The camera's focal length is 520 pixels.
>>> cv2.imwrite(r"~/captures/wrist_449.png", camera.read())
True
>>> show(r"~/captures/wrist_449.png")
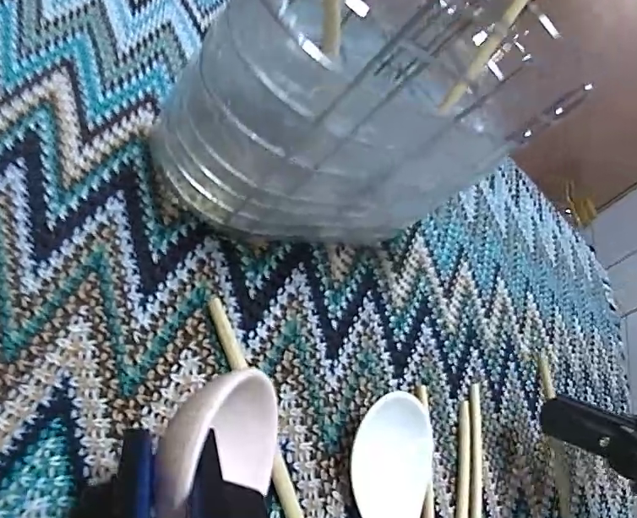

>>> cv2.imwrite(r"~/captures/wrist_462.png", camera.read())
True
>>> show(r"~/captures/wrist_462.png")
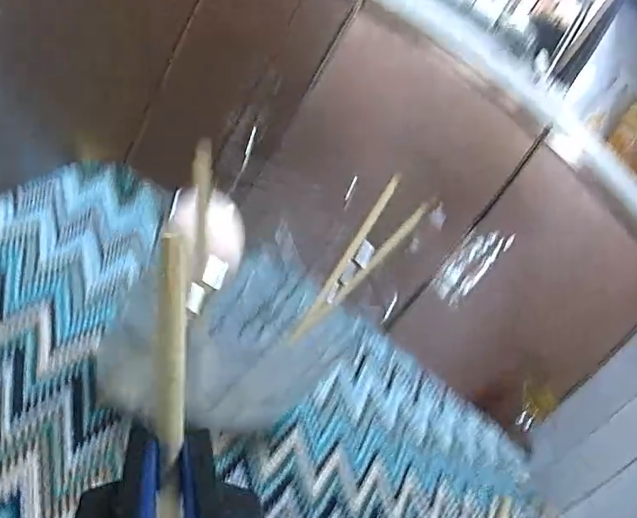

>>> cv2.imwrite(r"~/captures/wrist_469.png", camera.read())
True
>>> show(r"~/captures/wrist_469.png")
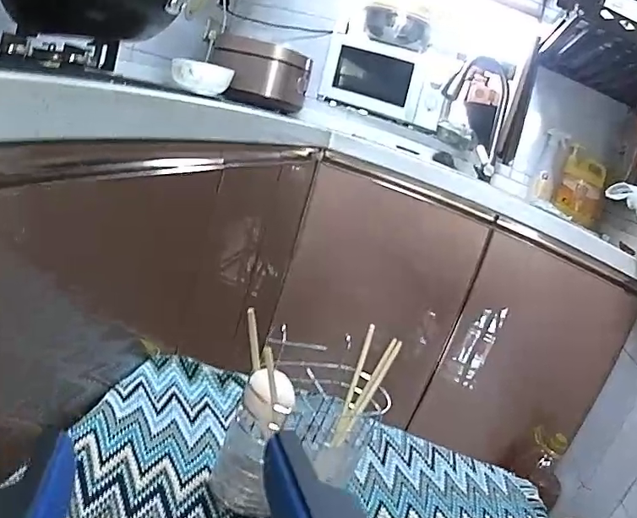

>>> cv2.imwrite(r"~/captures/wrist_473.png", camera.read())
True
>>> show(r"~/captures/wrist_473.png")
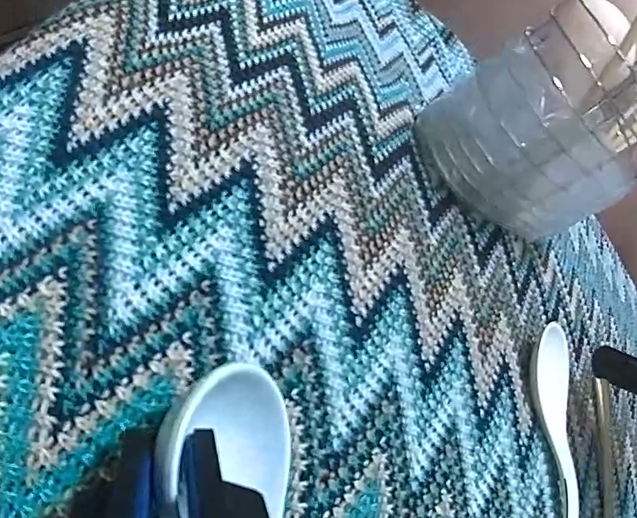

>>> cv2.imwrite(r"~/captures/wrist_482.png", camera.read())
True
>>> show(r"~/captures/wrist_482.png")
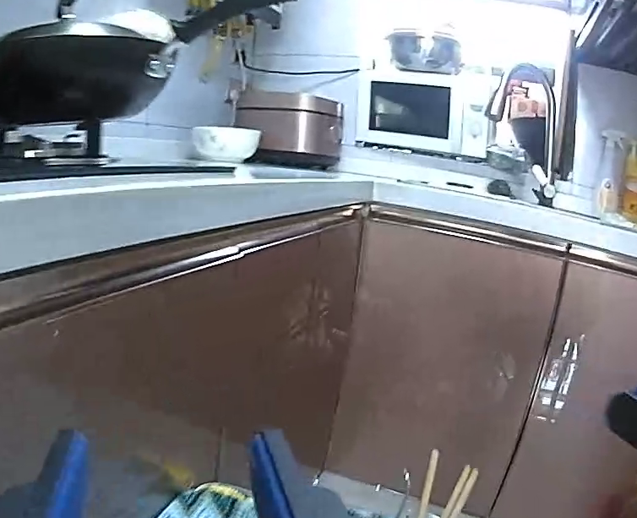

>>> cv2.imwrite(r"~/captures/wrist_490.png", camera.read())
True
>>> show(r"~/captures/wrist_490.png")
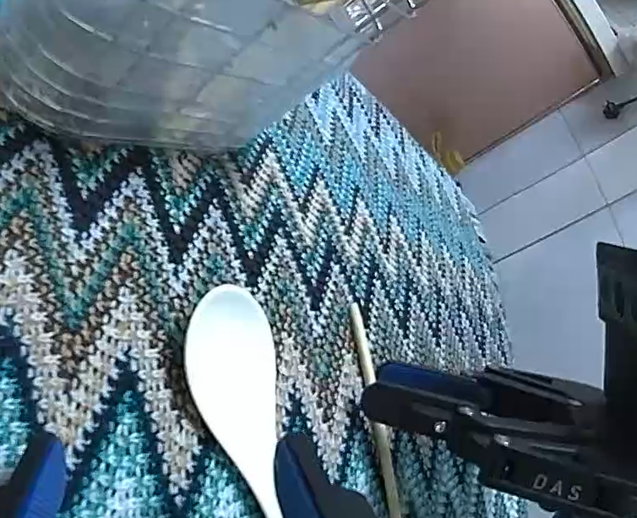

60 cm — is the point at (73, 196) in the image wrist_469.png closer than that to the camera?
yes
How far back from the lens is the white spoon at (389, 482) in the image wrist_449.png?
Roughly 19.2 cm.
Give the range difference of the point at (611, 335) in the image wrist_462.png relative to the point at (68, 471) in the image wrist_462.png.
The gap is 80.3 cm.
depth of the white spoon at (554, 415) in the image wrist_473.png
Somewhere near 26.0 cm.
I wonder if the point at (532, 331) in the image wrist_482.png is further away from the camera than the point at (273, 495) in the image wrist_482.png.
yes
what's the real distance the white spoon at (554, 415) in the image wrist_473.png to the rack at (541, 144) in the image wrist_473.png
I'd say 14.2 cm.
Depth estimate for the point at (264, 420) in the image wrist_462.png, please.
That's 33.3 cm.
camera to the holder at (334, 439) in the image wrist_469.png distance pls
The holder at (334, 439) in the image wrist_469.png sits about 45.8 cm away.
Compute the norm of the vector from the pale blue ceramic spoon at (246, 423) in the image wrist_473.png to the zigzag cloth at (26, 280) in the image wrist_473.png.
Close to 7.0 cm.
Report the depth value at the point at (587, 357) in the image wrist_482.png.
It's about 100.5 cm away.
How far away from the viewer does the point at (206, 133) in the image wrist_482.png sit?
It's 127.0 cm away.
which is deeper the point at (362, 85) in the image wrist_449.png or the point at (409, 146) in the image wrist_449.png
I'd go with the point at (409, 146) in the image wrist_449.png.
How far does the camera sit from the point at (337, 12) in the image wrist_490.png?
17.5 cm from the camera.
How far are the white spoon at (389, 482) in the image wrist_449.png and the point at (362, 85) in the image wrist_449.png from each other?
Approximately 14.5 cm.
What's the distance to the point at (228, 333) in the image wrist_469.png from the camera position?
Looks like 99.8 cm.
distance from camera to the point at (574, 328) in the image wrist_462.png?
Approximately 106.7 cm.
